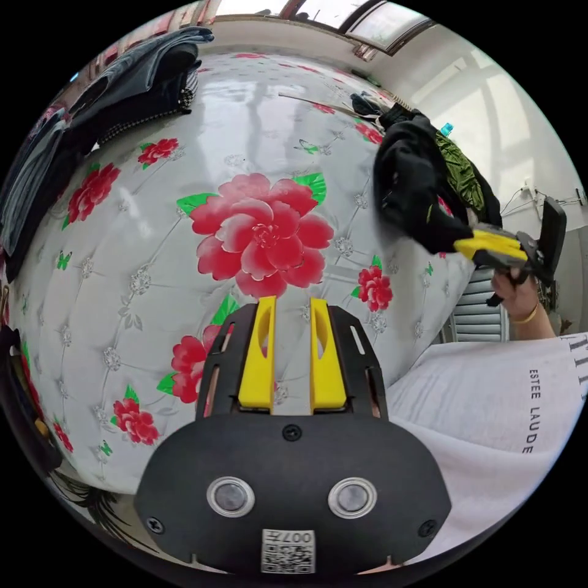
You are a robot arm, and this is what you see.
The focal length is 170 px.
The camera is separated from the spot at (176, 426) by 214 mm.
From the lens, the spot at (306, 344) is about 309 mm away.
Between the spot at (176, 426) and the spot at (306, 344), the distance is 298 mm.
